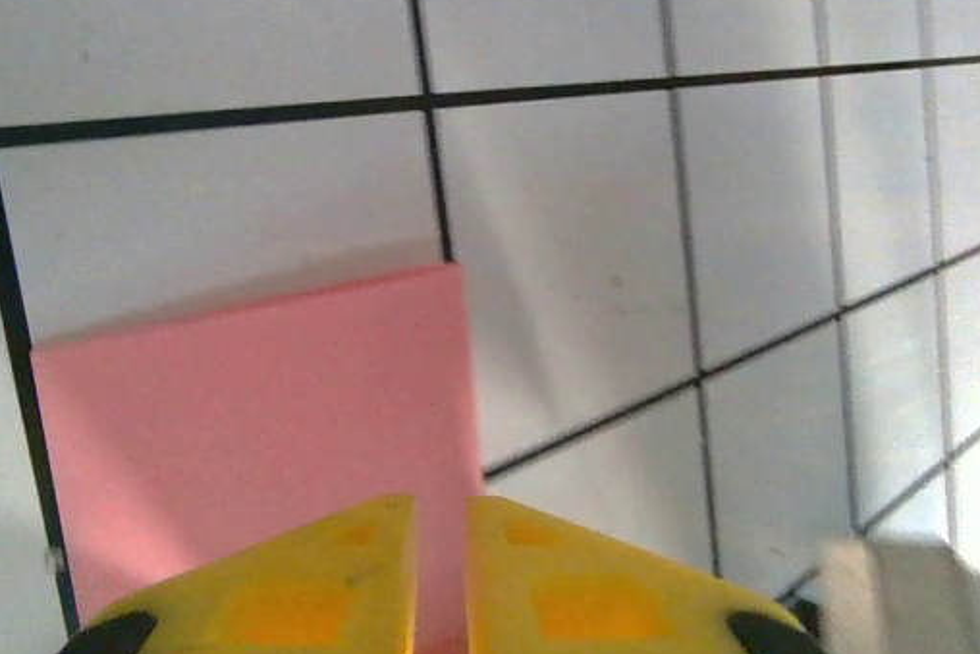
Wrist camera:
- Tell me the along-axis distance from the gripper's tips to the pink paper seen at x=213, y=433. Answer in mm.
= 58
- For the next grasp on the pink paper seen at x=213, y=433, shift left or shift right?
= left
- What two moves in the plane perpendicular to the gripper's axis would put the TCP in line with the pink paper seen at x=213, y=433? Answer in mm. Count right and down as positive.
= (-47, 33)
